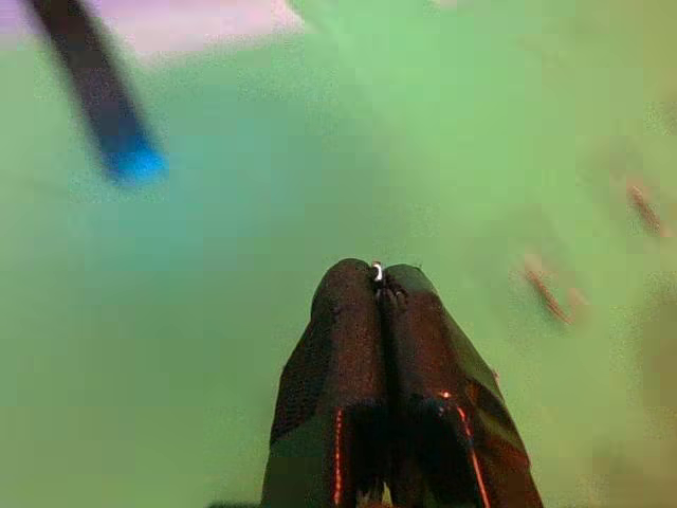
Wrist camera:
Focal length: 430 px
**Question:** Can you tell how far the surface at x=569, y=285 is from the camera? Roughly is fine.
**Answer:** about 226 mm

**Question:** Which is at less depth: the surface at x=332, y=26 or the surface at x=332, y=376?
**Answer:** the surface at x=332, y=376

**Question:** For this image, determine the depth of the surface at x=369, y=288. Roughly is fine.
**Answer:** about 84 mm

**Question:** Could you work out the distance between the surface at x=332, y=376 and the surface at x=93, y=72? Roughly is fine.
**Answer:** about 177 mm

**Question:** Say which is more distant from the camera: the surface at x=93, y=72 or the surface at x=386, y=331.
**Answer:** the surface at x=93, y=72

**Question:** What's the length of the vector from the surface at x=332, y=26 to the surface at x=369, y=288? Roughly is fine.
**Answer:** about 178 mm

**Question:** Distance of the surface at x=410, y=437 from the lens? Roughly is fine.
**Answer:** about 61 mm

